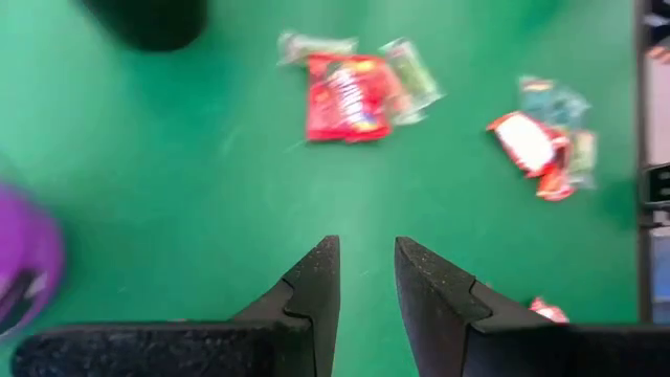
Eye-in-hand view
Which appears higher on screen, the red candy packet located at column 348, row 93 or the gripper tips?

The red candy packet located at column 348, row 93 is higher in the image.

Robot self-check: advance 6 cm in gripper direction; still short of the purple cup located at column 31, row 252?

Yes.

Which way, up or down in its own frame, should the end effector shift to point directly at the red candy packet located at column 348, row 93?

It's up.

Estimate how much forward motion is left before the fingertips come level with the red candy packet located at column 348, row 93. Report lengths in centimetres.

Estimated 24.0 cm.

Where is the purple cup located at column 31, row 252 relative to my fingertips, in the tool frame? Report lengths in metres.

The gripper should go 0.200 m to the left, 0.051 m down and 0.085 m forward.

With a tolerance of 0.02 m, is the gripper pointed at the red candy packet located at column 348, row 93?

No.

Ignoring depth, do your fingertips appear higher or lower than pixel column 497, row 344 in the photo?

The fingertips are higher in the photo.

